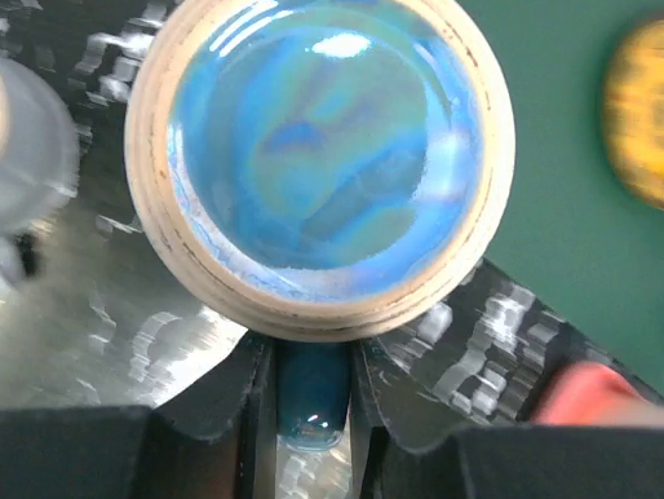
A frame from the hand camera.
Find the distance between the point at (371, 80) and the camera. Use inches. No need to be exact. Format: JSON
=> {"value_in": 4}
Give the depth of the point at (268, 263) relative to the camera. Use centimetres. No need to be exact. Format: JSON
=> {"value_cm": 10}
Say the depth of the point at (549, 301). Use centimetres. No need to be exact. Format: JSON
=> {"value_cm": 36}
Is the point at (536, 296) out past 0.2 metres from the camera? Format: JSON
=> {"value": true}
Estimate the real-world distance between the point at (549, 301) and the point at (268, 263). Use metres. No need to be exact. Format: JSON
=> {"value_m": 0.31}
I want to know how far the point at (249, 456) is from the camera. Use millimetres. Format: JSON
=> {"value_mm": 72}
